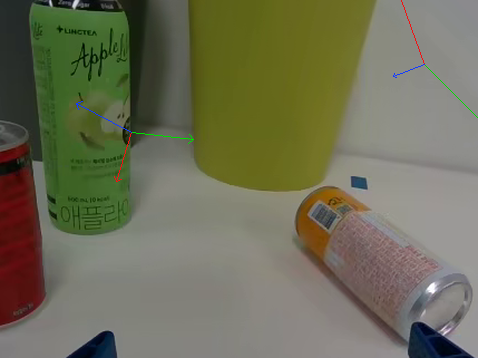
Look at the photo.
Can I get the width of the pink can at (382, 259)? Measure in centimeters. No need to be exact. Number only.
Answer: 5
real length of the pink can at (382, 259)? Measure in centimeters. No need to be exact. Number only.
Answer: 14
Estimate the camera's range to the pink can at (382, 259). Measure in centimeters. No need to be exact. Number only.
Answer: 27
